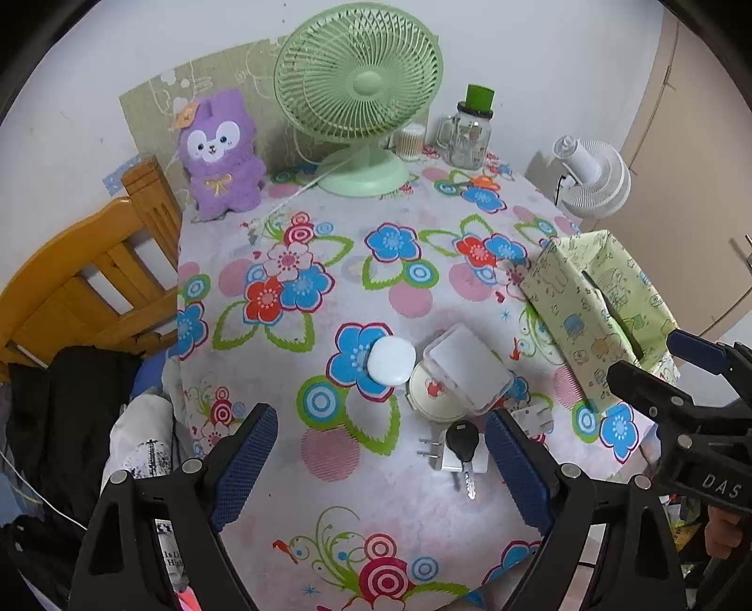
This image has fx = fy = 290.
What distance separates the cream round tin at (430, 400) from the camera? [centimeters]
28.0 cm
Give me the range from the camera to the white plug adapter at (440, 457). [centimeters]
24.5 cm
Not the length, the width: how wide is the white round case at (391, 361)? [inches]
1.9 in
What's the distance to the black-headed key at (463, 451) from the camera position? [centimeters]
23.4 cm
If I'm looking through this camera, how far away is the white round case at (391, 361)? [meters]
0.290 m
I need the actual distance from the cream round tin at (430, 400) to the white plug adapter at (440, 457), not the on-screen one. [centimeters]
5.9 cm
